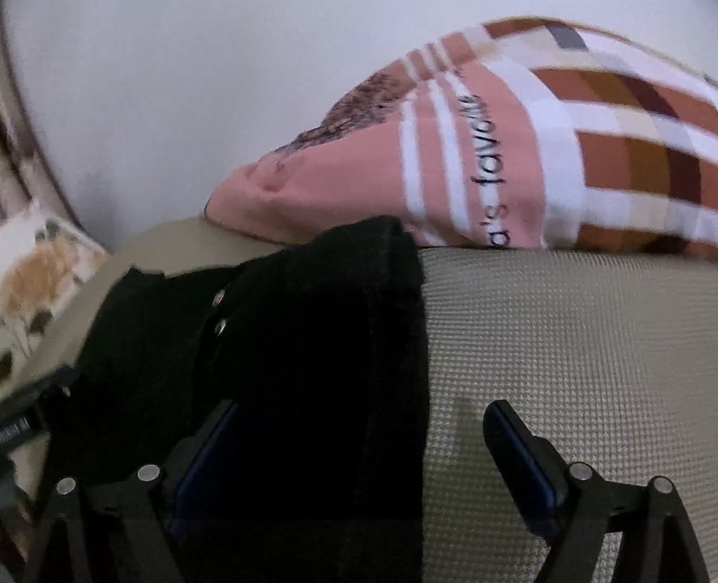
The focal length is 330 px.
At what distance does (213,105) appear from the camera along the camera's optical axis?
1.365ft

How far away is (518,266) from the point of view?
0.21 meters

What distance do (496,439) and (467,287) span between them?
0.427 ft

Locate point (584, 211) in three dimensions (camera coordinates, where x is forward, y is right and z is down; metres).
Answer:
(0.174, 0.148, -0.055)

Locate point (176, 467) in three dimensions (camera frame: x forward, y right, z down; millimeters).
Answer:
(69, -50, 47)

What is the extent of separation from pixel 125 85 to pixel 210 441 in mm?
655

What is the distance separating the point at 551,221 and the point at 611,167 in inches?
2.45

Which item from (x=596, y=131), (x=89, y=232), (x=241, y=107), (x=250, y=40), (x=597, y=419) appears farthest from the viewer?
(x=89, y=232)

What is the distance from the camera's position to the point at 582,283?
7.19 inches

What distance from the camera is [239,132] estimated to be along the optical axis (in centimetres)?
44.4

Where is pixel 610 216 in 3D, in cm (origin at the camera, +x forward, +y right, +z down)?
(16.9, 16.9, -5.3)

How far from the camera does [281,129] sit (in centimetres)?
43.0

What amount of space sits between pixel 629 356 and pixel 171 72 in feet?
2.14

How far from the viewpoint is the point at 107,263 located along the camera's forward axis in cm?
44.5

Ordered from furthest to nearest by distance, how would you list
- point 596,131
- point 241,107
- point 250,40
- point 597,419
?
point 241,107
point 250,40
point 596,131
point 597,419

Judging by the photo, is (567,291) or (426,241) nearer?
(567,291)

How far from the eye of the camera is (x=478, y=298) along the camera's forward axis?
0.20m

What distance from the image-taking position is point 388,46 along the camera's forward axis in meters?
0.31

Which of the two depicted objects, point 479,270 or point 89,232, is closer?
point 479,270

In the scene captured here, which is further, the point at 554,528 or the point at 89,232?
the point at 89,232

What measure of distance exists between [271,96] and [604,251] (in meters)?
0.44

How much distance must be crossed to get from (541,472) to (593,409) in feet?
0.32

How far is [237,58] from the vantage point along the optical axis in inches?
13.94
